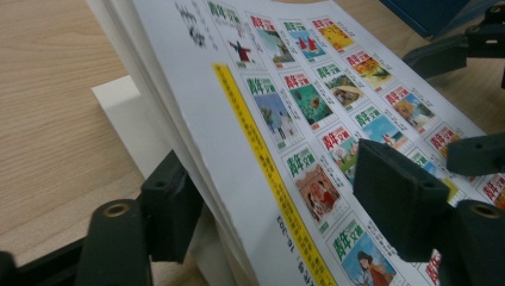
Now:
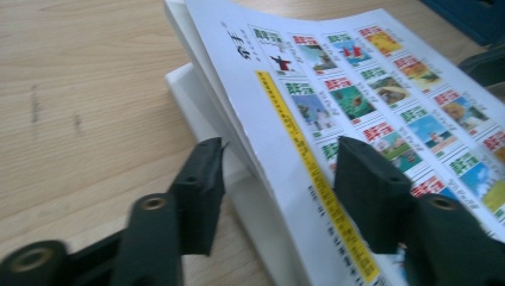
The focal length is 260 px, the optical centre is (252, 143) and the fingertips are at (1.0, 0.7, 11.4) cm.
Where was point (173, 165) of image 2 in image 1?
[109, 196]
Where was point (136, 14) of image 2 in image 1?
[48, 7]
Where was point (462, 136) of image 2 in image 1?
[412, 136]
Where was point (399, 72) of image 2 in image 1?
[352, 69]
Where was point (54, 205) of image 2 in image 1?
out of view
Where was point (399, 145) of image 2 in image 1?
[355, 152]
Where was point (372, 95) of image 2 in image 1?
[328, 96]
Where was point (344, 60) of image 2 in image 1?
[301, 53]
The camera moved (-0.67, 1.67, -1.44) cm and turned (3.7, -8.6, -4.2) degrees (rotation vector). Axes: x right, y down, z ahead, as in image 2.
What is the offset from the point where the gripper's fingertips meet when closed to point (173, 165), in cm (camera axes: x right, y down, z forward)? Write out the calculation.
Same point in image 1: (109, 196)
Lens distortion: small
Corrected for the turn = (109, 196) rotated by (-3.7, 8.6, 4.2) degrees = (151, 201)
Parallax in y = 201 - 165 = 36 px
Pixels from centre = 201 - 143 = 58 px
Depth = (focal length * move down - pixels from centre * move ahead) / parallax = (260 * 1.67 - 58 * (-1.44)) / 36 = (434.2 - (-83.52)) / 36 = 517.72 / 36 = 14.4 cm
Right of the camera = (x - centre x) * depth / focal length = (173 - 252) * 14.4 / 260 = -4.4 cm
Down from the camera = (y - centre y) * depth / focal length = (165 - 143) * 14.4 / 260 = 1.2 cm
From the fingertips = (right, down, depth) - fingertips = (-4.4, 1.2, 14.4) - (1.0, 0.7, 11.4) = (-5.4, 0.5, 3.0) cm
Between the fingers? no
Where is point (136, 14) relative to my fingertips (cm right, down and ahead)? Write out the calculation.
Same point in image 1: (48, 7)
Lens distortion: small
Corrected for the turn = (48, 7) rotated by (-3.7, 8.6, 4.2) degrees = (118, 28)
Parallax in x = 118 - 136 = -18 px
Pixels from centre = 118 - 252 = -134 px
Depth = (focal length * move right - pixels from centre * move ahead) / parallax = (260 * (-0.67) - (-134) * (-1.44)) / (-18) = (-174.2 - 192.96) / (-18) = -367.16 / (-18) = 20.4 cm
Right of the camera ~ -9.3 cm
Down from the camera ~ -10.2 cm
From the fingertips = (right, down, depth) - fingertips = (-9.3, -10.2, 20.4) - (1.0, 0.7, 11.4) = (-10.3, -10.9, 9.0) cm
Between the fingers? no
